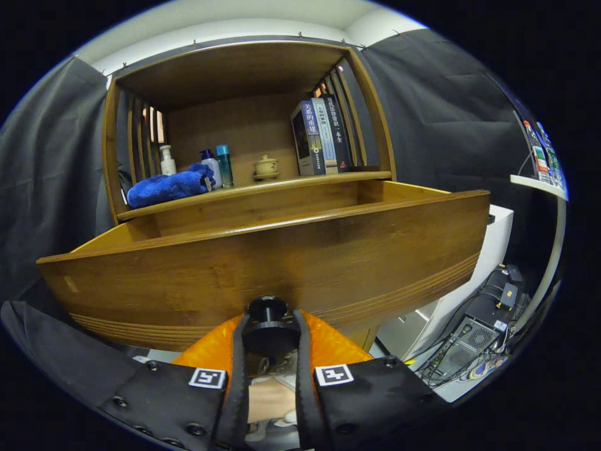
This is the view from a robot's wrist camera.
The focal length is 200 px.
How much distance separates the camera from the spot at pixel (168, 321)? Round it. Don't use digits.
Five inches.

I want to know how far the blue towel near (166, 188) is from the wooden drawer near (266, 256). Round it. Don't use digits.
Thirteen inches.

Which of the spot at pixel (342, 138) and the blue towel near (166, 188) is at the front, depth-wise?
The blue towel near (166, 188).

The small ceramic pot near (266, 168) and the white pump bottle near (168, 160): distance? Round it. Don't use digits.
Twelve inches.

